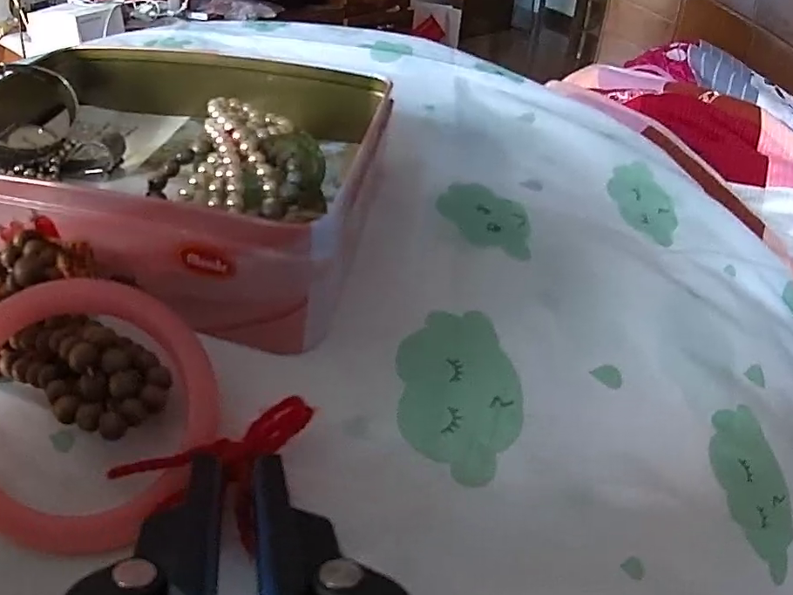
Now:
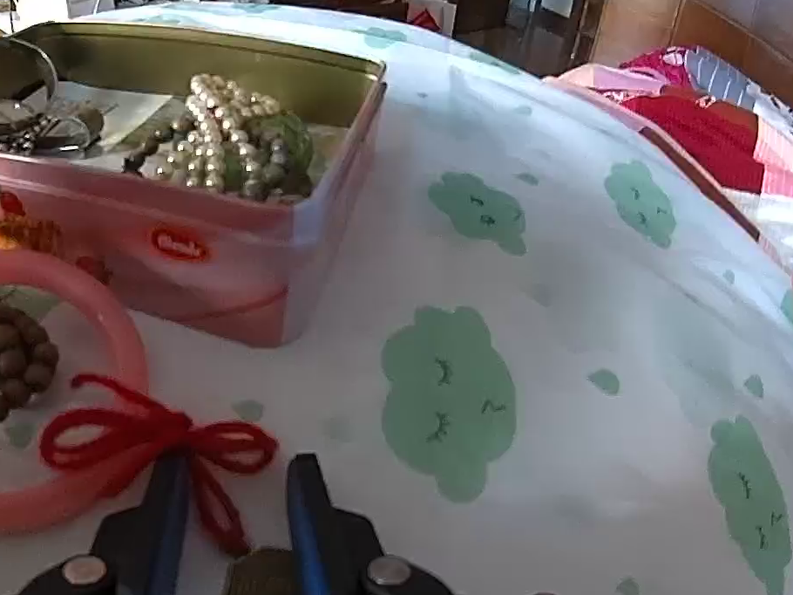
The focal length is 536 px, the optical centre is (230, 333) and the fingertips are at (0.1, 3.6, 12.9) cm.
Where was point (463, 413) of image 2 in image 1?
[473, 408]
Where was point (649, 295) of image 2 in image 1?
[651, 292]
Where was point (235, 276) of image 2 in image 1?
[259, 290]
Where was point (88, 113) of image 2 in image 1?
[110, 137]
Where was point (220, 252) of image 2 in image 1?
[244, 268]
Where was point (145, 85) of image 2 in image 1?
[162, 107]
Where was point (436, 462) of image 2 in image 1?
[449, 452]
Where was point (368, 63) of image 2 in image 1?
[375, 81]
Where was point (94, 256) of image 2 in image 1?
[126, 275]
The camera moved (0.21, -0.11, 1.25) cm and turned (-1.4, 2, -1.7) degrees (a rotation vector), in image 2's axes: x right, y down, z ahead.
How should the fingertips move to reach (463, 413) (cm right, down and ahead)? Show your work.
Match in image 1: (473, 408)
Lens distortion: too large to triangulate
Estimated depth ≈ 13.9 cm
Right of the camera ≈ 6.5 cm
Down from the camera ≈ 2.3 cm
Offset = (right, down, depth) - fingertips = (6.5, 2.3, 13.9) - (0.1, 3.6, 12.9) = (6.4, -1.3, 1.0) cm
Is that point where the fingertips would close? no
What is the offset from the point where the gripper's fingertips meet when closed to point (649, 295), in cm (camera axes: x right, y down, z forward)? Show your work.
Match in image 1: (651, 292)
Lens distortion: too large to triangulate
Estimated depth ≈ 17.5 cm
Right of the camera ≈ 17.8 cm
Down from the camera ≈ -1.6 cm
Offset = (right, down, depth) - fingertips = (17.8, -1.6, 17.5) - (0.1, 3.6, 12.9) = (17.7, -5.2, 4.6) cm
Is that point where the fingertips would close? no
